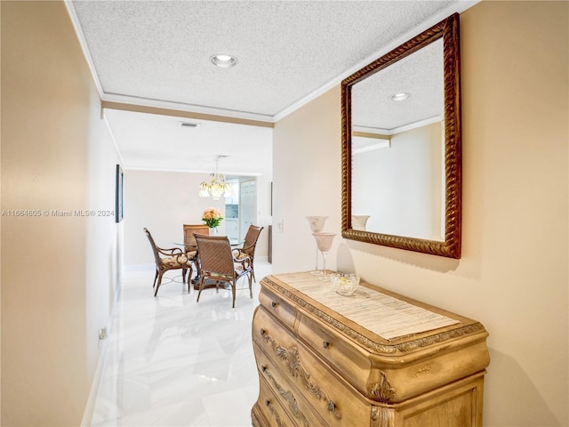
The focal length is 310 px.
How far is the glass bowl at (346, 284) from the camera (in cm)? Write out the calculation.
Edges: (330, 281), (359, 281)
True span ~ 14.4 cm
Span in the image = 359 - 330 = 29 px
Distance = focal length * true span / span in the image = 310 * 14.4 / 29 = 153.9 cm
